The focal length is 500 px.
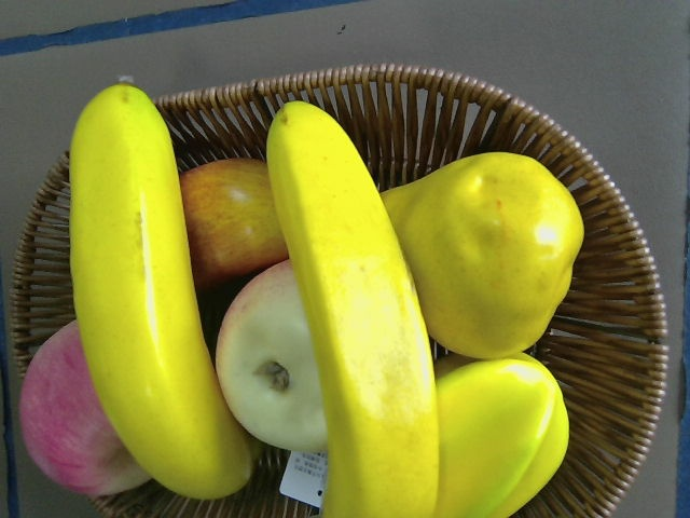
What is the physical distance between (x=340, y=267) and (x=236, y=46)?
167 mm

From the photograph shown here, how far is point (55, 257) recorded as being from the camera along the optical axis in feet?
0.90

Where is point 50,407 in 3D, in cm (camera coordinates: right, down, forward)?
(-12.6, 6.4, 21.2)

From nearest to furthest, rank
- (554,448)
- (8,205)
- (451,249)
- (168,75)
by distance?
(451,249) → (554,448) → (168,75) → (8,205)

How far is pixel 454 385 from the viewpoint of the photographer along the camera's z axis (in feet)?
0.61

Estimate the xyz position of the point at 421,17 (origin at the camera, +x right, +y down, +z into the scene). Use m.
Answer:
(0.036, -0.115, 0.240)

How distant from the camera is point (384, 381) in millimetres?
154

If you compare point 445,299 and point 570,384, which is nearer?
point 445,299

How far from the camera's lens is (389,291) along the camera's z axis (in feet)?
0.53

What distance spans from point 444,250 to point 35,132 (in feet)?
0.92

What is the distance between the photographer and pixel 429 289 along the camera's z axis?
6.74 inches

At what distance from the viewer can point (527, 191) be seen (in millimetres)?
165

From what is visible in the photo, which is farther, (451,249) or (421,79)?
(421,79)

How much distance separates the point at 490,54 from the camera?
0.23m

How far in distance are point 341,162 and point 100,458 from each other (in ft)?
0.54

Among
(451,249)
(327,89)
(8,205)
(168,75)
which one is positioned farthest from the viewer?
(8,205)

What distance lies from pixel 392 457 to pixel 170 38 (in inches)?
9.83

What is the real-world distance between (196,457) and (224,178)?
0.374 ft

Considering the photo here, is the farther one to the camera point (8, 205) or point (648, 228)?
point (8, 205)

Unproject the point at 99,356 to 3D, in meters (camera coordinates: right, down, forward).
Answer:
(-0.089, 0.036, 0.180)

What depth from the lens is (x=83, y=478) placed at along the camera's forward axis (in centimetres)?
21.7

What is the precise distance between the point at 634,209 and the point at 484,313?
0.349ft

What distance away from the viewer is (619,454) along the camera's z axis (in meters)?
0.19
